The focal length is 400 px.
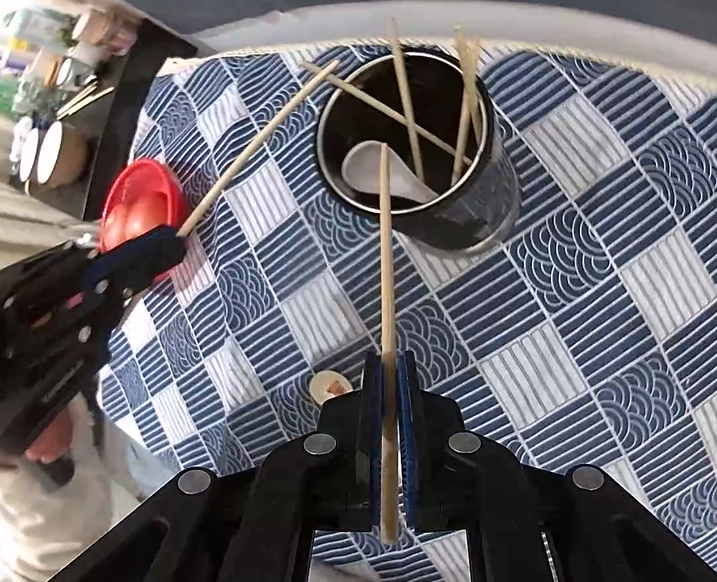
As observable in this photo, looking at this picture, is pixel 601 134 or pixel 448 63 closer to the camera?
pixel 448 63

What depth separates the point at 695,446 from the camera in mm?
250

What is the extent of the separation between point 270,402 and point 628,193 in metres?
0.42

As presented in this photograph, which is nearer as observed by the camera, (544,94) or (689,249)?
(689,249)

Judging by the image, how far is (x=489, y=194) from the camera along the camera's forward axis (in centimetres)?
22.8

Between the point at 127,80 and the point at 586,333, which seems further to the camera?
the point at 127,80

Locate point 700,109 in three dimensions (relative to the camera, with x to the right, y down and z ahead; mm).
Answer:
(315, -163, 243)

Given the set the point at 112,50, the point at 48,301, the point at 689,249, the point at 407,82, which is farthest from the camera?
the point at 112,50

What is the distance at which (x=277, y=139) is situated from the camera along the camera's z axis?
43.8 centimetres

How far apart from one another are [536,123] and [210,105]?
1.362ft

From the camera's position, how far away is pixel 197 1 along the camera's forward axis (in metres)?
0.43

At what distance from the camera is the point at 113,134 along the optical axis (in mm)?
531

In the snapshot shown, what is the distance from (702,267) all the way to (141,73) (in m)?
0.79

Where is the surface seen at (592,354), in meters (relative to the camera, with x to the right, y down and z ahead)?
(0.198, 0.057, 0.300)

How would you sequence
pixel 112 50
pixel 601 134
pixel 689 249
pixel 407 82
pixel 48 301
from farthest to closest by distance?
1. pixel 112 50
2. pixel 601 134
3. pixel 689 249
4. pixel 407 82
5. pixel 48 301

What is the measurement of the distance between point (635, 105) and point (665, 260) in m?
0.14

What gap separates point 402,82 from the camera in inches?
8.55

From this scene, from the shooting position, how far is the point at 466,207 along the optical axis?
0.708 feet

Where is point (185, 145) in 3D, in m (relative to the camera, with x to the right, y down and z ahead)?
(-0.244, -0.198, 0.501)

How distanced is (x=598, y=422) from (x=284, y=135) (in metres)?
0.44

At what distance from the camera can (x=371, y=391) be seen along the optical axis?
0.340ft

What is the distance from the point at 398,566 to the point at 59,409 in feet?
1.27

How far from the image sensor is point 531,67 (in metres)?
0.31
